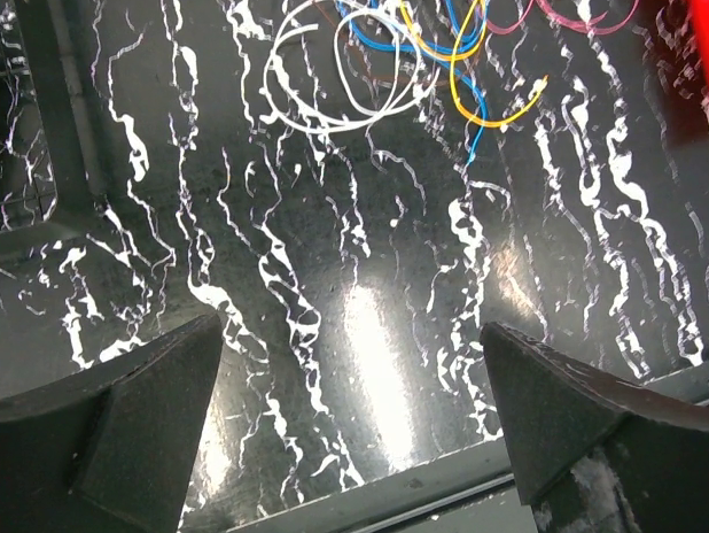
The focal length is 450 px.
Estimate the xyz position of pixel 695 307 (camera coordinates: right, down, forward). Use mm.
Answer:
(323, 39, 413)

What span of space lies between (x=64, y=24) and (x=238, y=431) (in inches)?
13.44

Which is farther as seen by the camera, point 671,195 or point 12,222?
point 671,195

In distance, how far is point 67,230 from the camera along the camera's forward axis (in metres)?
0.30

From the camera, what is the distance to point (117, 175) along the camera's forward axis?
34.4 cm

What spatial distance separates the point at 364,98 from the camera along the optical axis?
15.01 inches

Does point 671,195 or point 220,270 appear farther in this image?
point 671,195

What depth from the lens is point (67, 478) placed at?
0.07 m

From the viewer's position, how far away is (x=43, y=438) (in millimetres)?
61

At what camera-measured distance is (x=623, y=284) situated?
0.40m

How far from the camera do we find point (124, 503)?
84 millimetres

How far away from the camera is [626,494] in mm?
73

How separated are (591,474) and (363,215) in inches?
11.85

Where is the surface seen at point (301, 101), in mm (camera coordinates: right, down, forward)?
(-44, -137, 372)

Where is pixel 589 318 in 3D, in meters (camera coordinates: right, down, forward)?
(0.210, 0.047, 0.394)

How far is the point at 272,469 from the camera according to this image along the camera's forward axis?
0.34 m

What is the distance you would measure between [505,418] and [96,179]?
33.9cm

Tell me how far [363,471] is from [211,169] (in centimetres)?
26.7

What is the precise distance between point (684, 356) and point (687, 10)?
1.131 ft

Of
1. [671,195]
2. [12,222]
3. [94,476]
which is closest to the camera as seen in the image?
[94,476]

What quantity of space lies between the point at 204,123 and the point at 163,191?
63 millimetres

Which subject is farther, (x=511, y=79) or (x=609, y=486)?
(x=511, y=79)

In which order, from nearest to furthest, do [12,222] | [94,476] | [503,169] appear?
[94,476], [12,222], [503,169]
